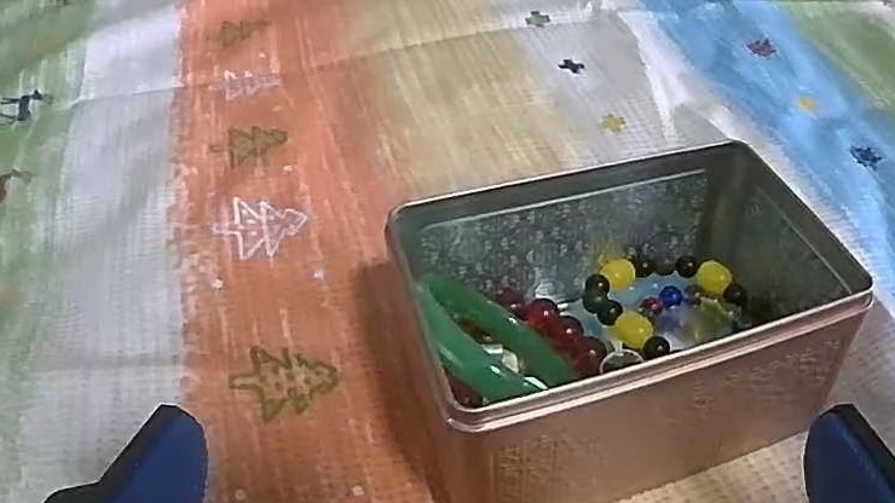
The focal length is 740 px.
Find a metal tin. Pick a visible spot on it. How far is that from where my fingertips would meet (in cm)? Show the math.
Where the fingertips would meet: at (503, 403), depth ≈ 13.1 cm
Metal tin: at (507, 467), depth ≈ 20.0 cm
Forward = object depth − fingertip depth = 20.0 − 13.1 = 6.9 cm
Right of the fingertips ≈ 0.1 cm
Down from the fingertips ≈ 3.7 cm
Total distance = √(forward² + right² + down²) = √(6.9² + 0.1² + 3.7²) = 7.8 cm
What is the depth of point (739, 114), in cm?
42.1
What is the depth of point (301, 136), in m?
0.382
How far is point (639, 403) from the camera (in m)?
0.202
